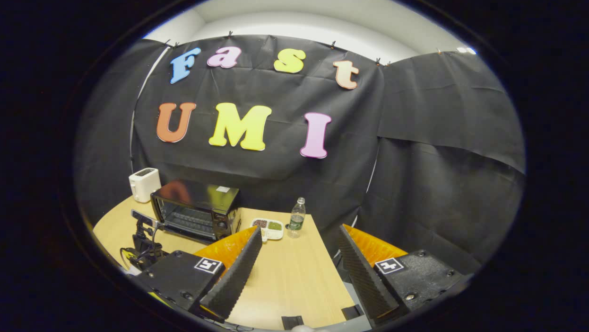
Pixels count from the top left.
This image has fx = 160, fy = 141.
Input: Could you estimate how far the point at <188, 201> is from the camera?
Output: Roughly 439 millimeters.
Input: I'd like the distance from the camera to the point at <406, 181>.
Output: Roughly 602 millimeters.
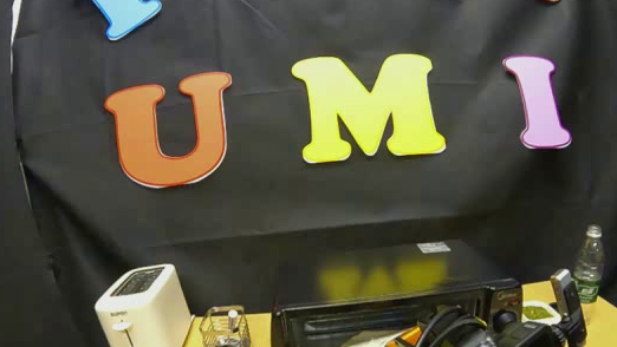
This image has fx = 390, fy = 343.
Input: Could you estimate how far the point at <326, 188> is from the camera?
Output: Roughly 845 millimeters.
Input: I'd like the distance from the camera to the point at <585, 96>.
Output: Roughly 835 millimeters.
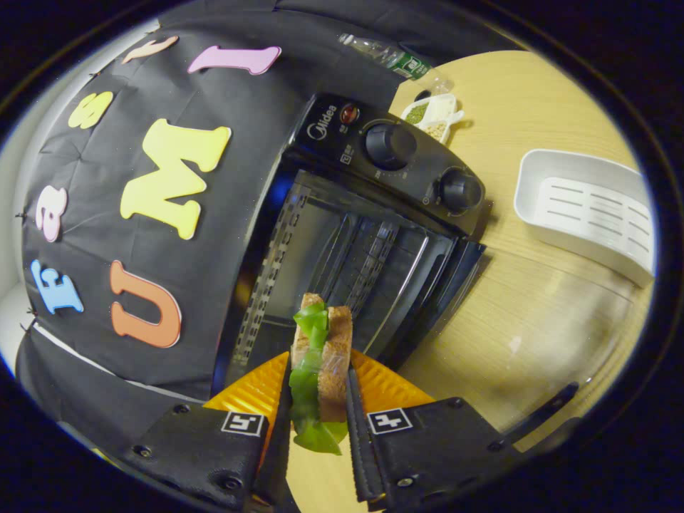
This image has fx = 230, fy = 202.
Input: Could you estimate how far the point at <386, 427> is from the camera?
Output: Roughly 55 millimeters.
Input: I'd like the distance from the camera to the point at <489, 211>.
Output: Roughly 207 millimeters.
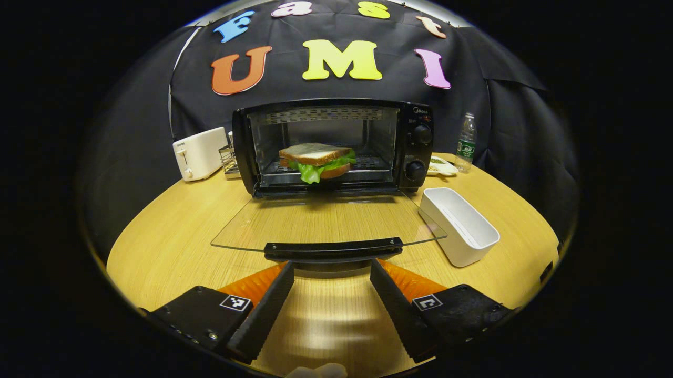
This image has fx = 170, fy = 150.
Input: Could you estimate how far the point at <423, 207> is from the camera?
Output: Roughly 226 millimeters.
Input: I'd like the distance from the camera to the point at <414, 79>.
Output: Roughly 508 millimeters.
